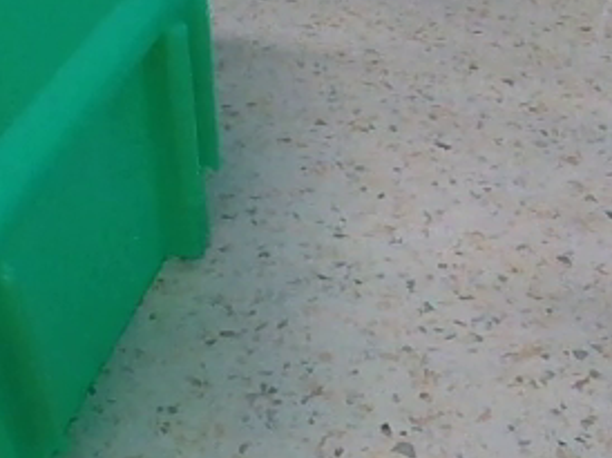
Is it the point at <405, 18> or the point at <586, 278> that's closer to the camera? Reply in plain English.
The point at <586, 278>, I think.

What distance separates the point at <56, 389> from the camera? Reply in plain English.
It's about 18.1 centimeters away.

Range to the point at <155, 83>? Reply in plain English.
19.1 centimeters, roughly.

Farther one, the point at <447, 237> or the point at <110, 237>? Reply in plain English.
the point at <447, 237>

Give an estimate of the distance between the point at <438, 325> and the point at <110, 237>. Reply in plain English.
Straight line: 8.7 centimeters.

